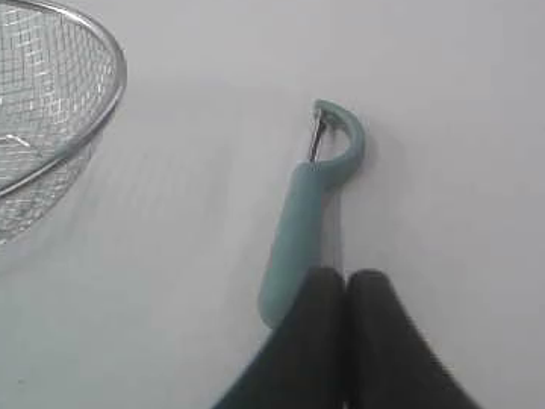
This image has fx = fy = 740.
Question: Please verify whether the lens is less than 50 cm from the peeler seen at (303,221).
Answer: Yep

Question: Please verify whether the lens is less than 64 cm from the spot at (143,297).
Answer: Yep

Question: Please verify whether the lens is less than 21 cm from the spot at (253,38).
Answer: Nope

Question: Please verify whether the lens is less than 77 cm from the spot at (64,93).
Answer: Yep

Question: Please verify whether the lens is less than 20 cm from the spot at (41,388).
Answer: Nope

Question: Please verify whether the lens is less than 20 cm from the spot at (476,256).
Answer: Nope

